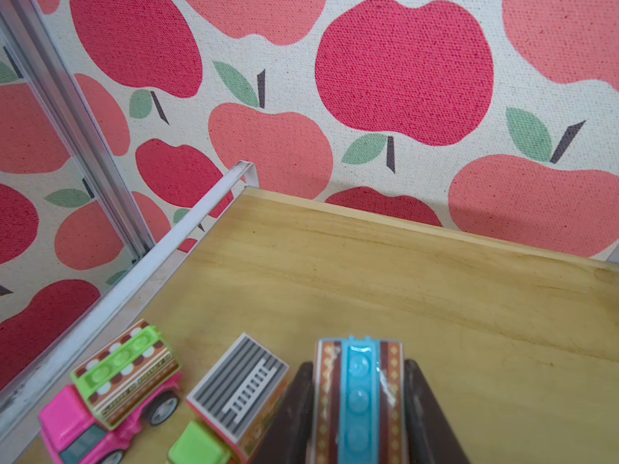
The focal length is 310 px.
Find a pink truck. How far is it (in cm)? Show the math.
Pixel: (126, 381)
Endpoints: (75, 369), (136, 433)
Span in the image = sqrt((136 - 75)^2 + (433 - 369)^2) = 88 px
Real span: about 3.4 cm
Depth = focal length * real span / span in the image = 310 * 3.4 / 88 = 12.0 cm
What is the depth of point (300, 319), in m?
0.18
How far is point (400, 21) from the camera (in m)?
0.30
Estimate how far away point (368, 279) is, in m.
0.20
